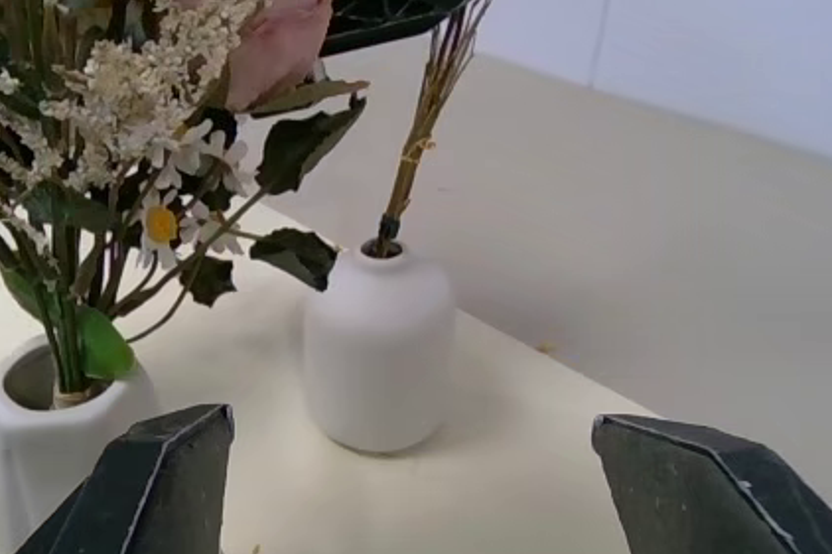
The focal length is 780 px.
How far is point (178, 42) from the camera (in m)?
0.158
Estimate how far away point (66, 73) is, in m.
0.158
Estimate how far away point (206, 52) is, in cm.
15.9
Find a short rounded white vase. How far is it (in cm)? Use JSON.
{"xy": [379, 334], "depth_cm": 33.9}
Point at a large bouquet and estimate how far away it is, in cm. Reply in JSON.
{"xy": [58, 44], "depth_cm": 15.7}
